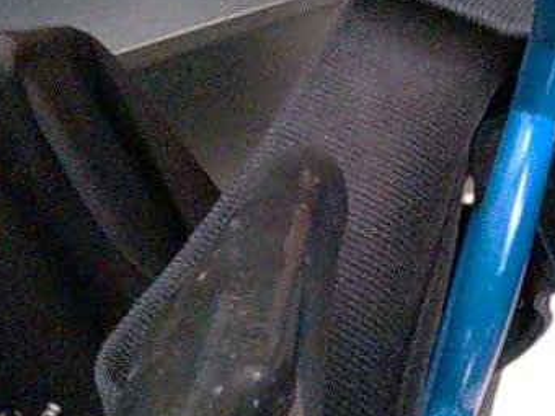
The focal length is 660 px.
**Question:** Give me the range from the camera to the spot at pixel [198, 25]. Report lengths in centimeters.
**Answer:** about 46.1 centimeters

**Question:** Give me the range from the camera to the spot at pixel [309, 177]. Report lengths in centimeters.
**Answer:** about 8.8 centimeters

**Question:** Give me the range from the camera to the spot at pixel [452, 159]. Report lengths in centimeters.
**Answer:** about 11.7 centimeters

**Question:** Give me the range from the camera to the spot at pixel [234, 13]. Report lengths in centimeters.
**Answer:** about 46.3 centimeters

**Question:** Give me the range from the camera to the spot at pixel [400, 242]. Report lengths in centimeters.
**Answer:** about 11.3 centimeters

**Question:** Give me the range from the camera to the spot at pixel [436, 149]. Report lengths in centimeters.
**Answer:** about 11.8 centimeters

